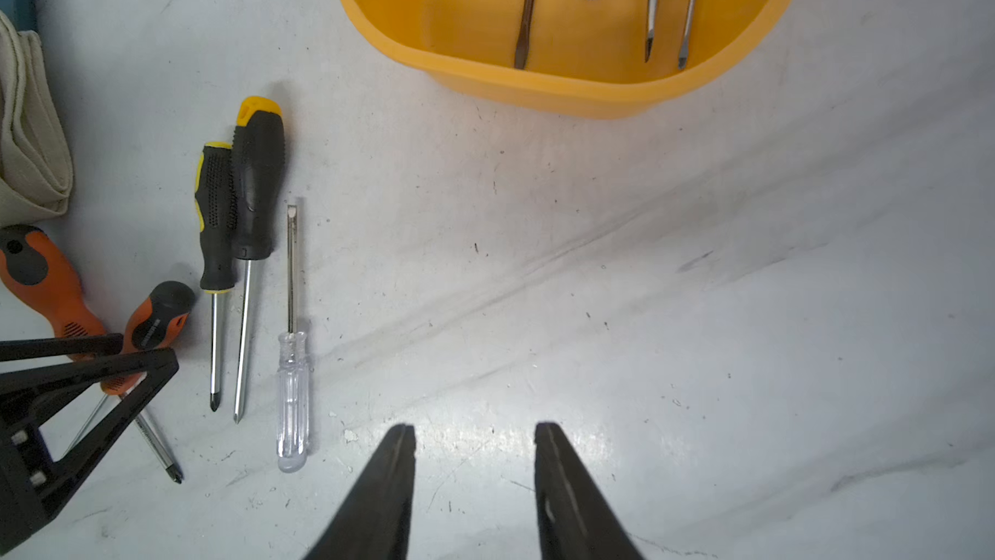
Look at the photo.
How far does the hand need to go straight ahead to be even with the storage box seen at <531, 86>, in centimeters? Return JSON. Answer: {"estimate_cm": 7.5}
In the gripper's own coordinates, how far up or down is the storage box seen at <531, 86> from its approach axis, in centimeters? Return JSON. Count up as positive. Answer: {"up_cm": 7.3}
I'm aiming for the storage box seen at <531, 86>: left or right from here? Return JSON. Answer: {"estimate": "right"}
